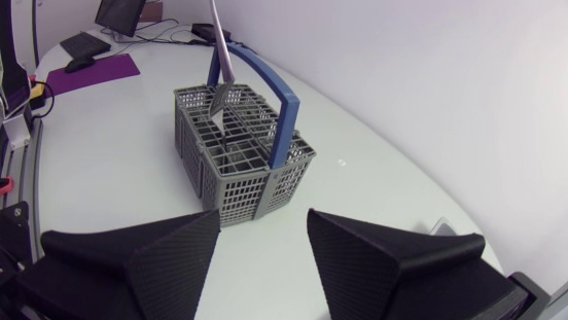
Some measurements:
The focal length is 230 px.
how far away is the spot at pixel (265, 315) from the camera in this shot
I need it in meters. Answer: 0.250
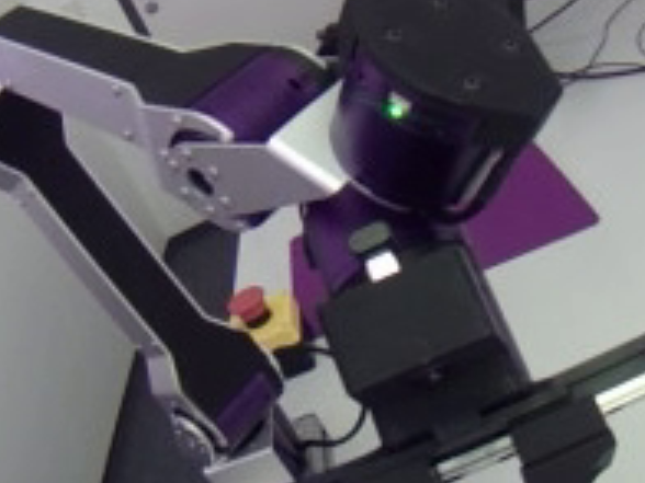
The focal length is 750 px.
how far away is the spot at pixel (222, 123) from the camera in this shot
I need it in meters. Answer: 0.275
